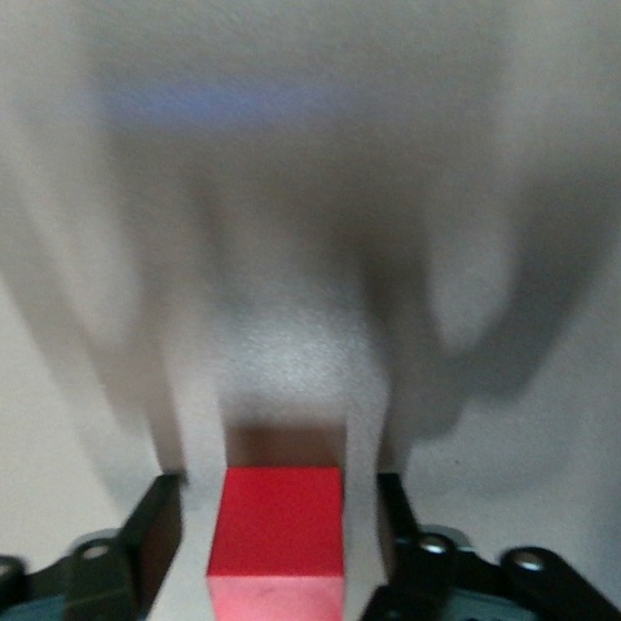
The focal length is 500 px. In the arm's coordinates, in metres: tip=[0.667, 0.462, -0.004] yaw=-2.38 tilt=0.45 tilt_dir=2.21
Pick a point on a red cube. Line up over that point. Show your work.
Red cube: at (274, 569)
Where the gripper would land: (279, 487)
Offset right in the image ≈ 0.004 m
Offset up in the image ≈ 0.019 m (measured parallel to the ground, though from here the point appears below the landing spot)
Image right, in the arm's axes = (cos(yaw), sin(yaw)) = (cos(-2.38), sin(-2.38)) = (-0.724, -0.690)
Image up, in the arm's axes = (-sin(yaw), cos(yaw)) = (0.690, -0.724)
Move = offset right * image right + offset up * image up = 0.004 * (-0.724, -0.690) + 0.019 * (0.690, -0.724) = (0.010, -0.017) m
Goal = tip + move = (0.667, 0.462) + (0.010, -0.017) = (0.677, 0.445) m
Length of the move = sqrt(0.010^2 + (-0.017)^2) = 0.01972 m
Lined up to begin with (within 0.02 m)? 0.01972 < 0.02, so yes
